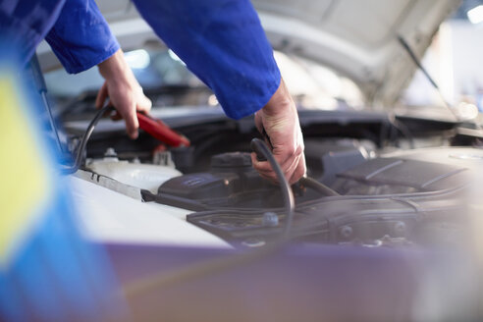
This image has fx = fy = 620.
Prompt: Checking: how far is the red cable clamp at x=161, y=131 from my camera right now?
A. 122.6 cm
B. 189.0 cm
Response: A

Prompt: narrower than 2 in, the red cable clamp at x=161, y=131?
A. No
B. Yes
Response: B

